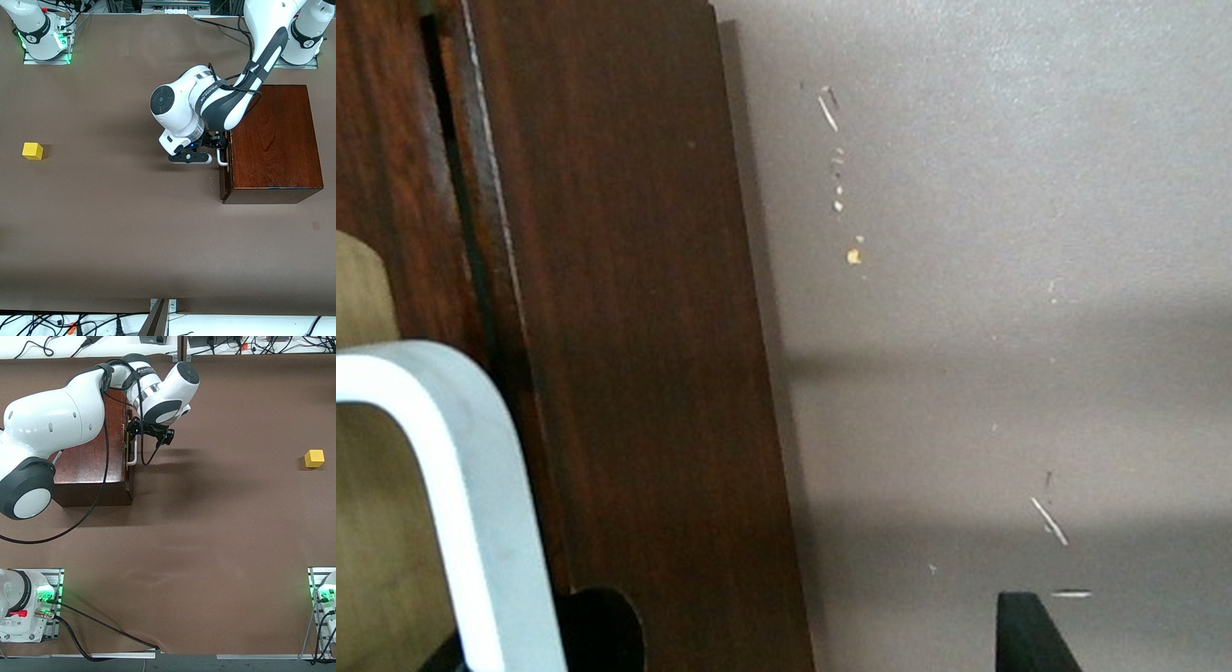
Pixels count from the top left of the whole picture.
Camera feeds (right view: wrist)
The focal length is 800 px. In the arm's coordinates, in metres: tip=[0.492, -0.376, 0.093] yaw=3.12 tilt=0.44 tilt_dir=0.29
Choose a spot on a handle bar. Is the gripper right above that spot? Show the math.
Handle bar: pixel (455, 489)
Going straight down, the gripper lands at: (910, 441)
Gap right in the picture ≈ -0.022 m
Gap up in the picture ≈ 0.047 m, ignoring height (the point only appears below the landing spot because of the viewpoint)
Picture right, in the arm's axes = (cos(yaw), sin(yaw)) = (cos(3.12), sin(3.12)) = (-1.000, 0.022)
Picture up, in the arm's axes = (-sin(yaw), cos(yaw)) = (-0.022, -1.000)
Move = gap right × picture right + gap up × picture up = -0.022 × (-1.000, 0.022) + 0.047 × (-0.022, -1.000) = (0.021, -0.047) m
New position = tip + move = (0.492, -0.376) + (0.021, -0.047) = (0.513, -0.423) m
Length of the move = √(0.021² + (-0.047)²) = 0.051 m
Lined up (within 0.02 m)? 0.051 ≥ 0.02, so no
